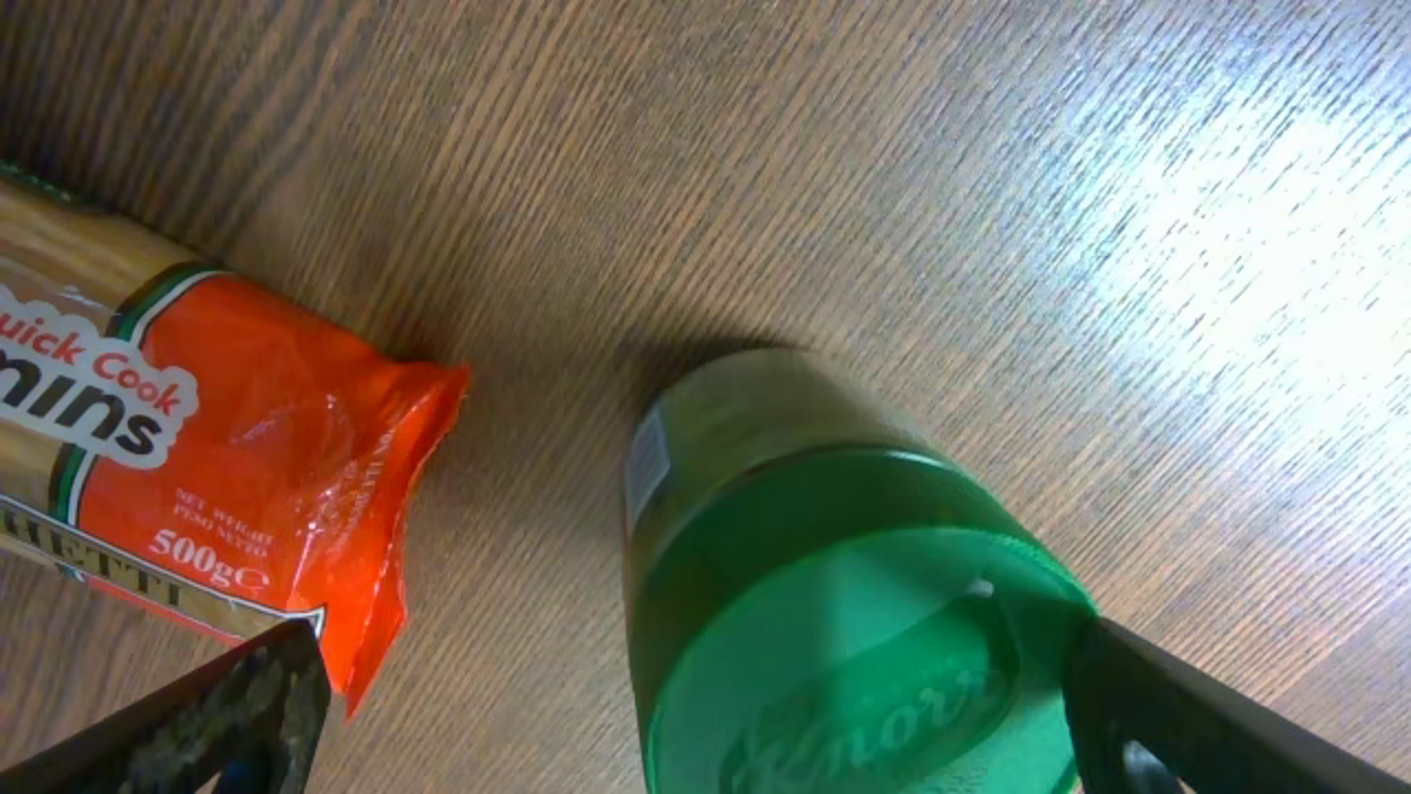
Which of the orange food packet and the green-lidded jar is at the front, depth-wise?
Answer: green-lidded jar
